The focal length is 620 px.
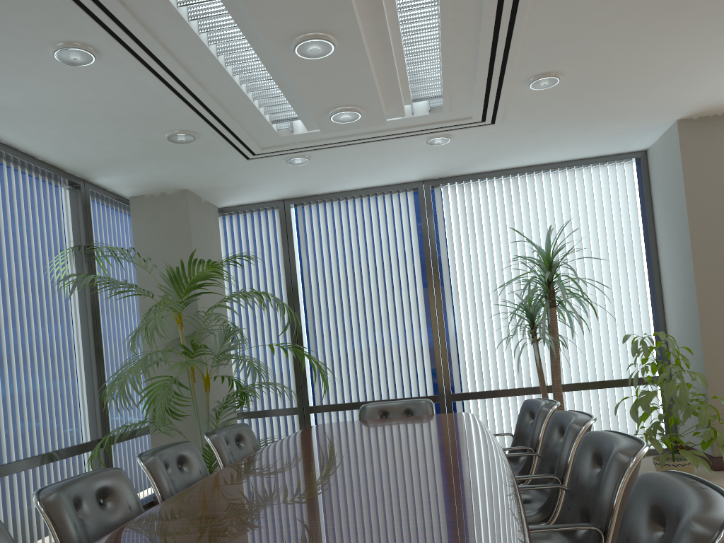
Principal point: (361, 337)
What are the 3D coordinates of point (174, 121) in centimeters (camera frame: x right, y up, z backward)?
(-131, 152, -438)

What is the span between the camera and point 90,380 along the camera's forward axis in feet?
17.6

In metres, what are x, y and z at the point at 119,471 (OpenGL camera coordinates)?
(-1.17, -0.65, -3.02)

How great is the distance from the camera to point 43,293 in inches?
193

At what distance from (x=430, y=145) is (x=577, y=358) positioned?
2.67m

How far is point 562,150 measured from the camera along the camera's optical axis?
5990mm

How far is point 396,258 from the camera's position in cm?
667

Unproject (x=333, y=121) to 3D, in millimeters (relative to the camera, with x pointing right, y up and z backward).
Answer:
(-190, 1430, -4130)

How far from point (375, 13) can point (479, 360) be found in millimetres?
4108

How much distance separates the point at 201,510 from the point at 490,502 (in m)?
1.09

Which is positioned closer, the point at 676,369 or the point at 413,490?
the point at 413,490

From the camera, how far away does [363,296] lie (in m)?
6.79

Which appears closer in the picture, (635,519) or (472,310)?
(635,519)

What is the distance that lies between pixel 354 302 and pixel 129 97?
3.32 metres

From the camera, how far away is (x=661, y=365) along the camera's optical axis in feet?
17.5

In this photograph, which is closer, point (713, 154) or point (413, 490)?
point (413, 490)

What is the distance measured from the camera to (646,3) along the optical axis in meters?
3.40

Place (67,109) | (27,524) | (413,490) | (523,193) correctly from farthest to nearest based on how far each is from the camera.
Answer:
(523,193) > (27,524) > (67,109) > (413,490)

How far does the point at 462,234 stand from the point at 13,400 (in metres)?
4.44

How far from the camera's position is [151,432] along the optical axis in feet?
19.9

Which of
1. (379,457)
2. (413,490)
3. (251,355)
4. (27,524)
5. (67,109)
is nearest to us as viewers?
(413,490)

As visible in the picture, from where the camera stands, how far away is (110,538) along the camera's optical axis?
2104mm

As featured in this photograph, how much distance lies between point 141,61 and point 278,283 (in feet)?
11.7
